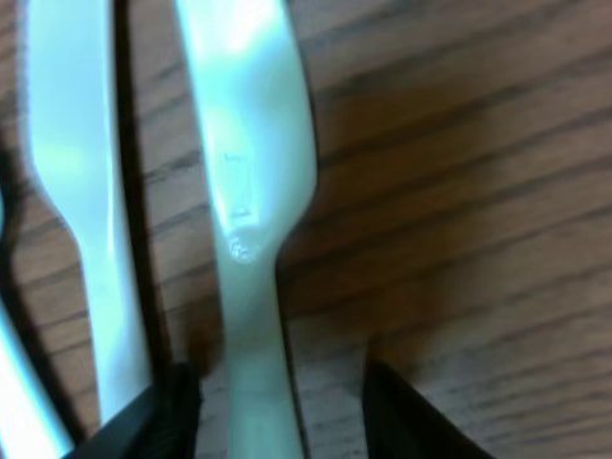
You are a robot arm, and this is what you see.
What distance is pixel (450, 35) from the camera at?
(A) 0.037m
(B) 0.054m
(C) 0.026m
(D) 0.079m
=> (D)
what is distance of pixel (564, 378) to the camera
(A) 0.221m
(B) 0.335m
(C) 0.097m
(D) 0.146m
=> (C)
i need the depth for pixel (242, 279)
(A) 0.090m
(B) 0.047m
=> (A)
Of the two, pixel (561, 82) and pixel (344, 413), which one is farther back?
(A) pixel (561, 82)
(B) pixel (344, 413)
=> (B)
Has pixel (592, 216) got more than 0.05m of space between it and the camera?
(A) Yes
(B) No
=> (A)
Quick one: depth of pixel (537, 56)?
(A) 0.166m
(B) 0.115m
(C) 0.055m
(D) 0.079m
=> (D)
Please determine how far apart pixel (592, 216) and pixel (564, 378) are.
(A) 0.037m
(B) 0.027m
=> (A)
